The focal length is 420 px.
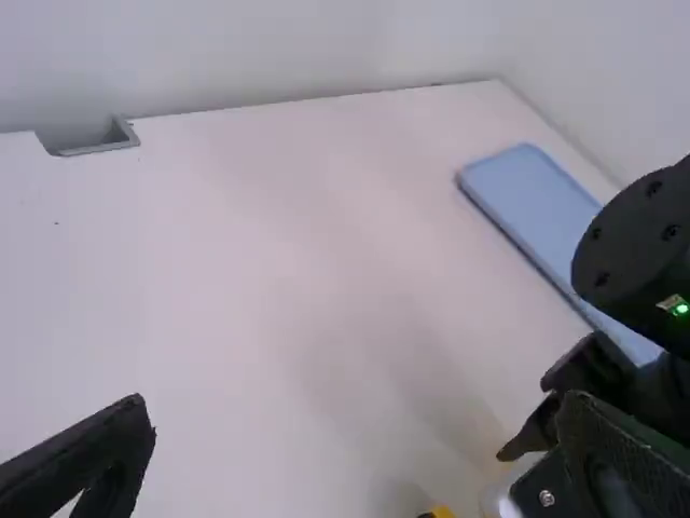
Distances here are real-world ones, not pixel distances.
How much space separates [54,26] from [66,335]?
21.6 cm

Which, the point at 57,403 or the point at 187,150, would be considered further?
the point at 187,150

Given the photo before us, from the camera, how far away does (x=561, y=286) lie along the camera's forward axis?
0.494 m

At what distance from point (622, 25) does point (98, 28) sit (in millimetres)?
783

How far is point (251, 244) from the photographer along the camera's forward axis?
0.335 metres

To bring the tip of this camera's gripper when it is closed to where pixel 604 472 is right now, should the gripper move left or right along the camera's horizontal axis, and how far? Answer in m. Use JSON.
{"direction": "right", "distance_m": 0.048}

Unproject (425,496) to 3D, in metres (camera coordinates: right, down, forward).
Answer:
(0.047, 0.154, 0.276)

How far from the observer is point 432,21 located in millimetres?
578

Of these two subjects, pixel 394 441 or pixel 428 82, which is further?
pixel 428 82

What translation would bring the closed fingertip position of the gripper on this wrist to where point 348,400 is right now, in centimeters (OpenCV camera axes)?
(-0.4, 6.1, 19.8)

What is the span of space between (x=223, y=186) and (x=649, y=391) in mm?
324

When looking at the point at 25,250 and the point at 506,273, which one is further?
the point at 506,273

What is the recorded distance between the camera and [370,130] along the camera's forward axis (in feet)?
1.705

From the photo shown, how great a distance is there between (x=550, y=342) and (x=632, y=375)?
0.230 meters

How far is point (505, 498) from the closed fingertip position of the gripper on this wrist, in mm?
130

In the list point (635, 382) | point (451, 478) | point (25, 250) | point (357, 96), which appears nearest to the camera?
point (635, 382)

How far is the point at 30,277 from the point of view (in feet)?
0.813

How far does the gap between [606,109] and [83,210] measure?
83.6 cm

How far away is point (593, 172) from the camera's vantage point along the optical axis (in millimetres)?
790

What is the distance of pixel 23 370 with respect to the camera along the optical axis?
0.219 meters

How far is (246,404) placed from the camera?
0.855ft

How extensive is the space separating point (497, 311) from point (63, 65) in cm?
42.6

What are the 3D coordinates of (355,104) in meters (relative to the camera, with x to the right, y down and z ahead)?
(0.001, -0.204, 0.540)

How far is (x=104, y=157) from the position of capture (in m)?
0.323

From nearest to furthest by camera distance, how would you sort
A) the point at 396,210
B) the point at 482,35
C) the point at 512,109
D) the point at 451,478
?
1. the point at 451,478
2. the point at 396,210
3. the point at 482,35
4. the point at 512,109

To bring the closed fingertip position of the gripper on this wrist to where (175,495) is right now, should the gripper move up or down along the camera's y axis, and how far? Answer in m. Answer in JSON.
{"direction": "down", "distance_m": 0.087}

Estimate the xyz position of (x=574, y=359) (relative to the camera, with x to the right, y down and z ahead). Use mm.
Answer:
(119, 52, 226)
